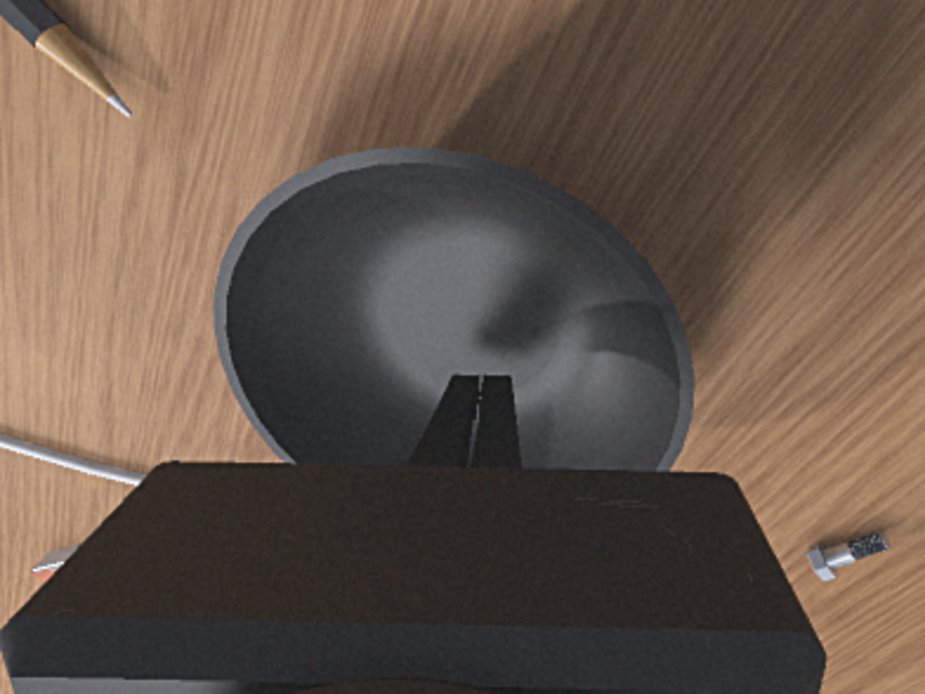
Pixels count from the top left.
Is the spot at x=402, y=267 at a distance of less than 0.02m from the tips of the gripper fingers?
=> No.
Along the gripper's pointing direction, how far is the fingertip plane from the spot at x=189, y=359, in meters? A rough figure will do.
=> Approximately 0.03m.
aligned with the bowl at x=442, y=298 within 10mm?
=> No.
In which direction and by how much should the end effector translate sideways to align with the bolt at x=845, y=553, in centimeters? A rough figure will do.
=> 10cm right.
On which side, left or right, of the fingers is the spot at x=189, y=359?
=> Left.
